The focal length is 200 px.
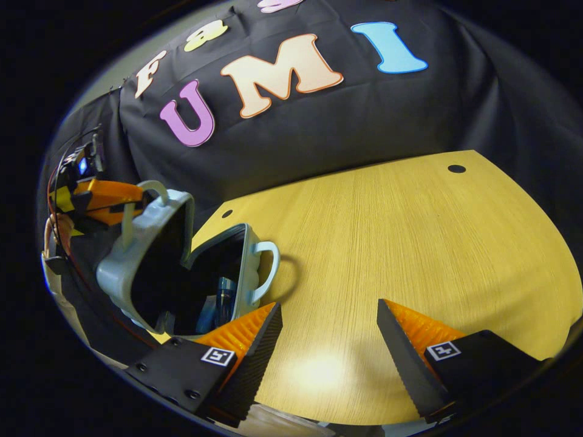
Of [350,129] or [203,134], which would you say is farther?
[203,134]

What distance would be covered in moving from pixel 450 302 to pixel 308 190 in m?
0.555

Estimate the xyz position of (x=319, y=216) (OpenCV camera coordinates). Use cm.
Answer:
(7.1, -0.4, 49.9)

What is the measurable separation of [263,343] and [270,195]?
27.46 inches

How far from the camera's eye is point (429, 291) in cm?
21.2

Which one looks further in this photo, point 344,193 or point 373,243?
point 344,193

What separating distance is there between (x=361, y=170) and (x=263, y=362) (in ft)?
2.157

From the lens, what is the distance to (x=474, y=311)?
14.2 centimetres

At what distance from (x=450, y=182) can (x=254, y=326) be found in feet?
1.760

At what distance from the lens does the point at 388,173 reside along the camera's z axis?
52.8cm

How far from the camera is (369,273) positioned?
29.5 centimetres

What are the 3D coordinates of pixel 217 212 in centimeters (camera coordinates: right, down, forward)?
(-36.4, -3.3, 90.1)

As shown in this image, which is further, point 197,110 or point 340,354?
point 197,110

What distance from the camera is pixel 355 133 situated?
0.559m

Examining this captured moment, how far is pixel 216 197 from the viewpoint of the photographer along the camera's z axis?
932 mm

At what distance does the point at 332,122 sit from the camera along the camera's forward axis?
55.8cm

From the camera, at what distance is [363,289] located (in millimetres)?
275

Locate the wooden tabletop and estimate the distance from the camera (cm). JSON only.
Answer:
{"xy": [412, 243], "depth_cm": 29.9}

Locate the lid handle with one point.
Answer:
[144,194]
